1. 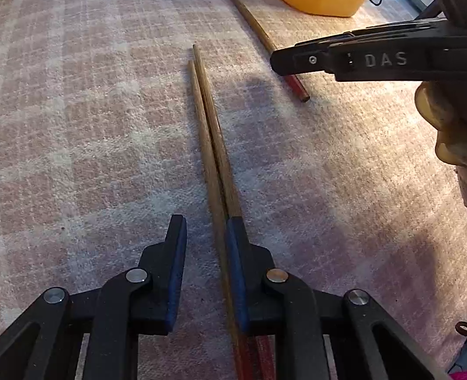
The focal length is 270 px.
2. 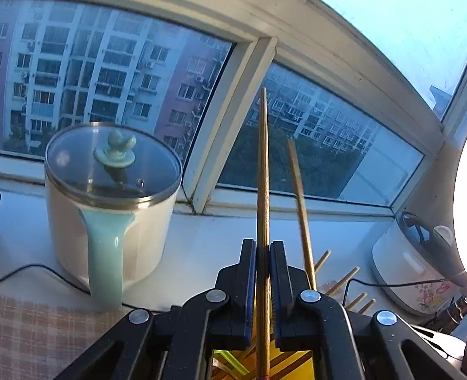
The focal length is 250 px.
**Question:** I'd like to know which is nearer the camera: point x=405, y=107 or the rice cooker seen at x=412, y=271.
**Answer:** the rice cooker seen at x=412, y=271

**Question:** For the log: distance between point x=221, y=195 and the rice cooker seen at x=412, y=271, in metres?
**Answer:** 0.435 m

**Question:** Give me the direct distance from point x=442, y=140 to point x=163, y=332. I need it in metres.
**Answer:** 1.025 m

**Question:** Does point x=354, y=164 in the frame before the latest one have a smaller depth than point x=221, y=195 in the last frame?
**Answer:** yes

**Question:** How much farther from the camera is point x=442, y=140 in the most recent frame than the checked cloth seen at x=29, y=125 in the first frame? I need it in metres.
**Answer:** 0.546 m

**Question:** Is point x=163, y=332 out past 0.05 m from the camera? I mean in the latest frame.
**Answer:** yes

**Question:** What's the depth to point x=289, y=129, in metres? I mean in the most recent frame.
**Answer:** 0.506 m

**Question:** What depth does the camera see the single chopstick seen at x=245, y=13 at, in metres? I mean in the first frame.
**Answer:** 0.206 m

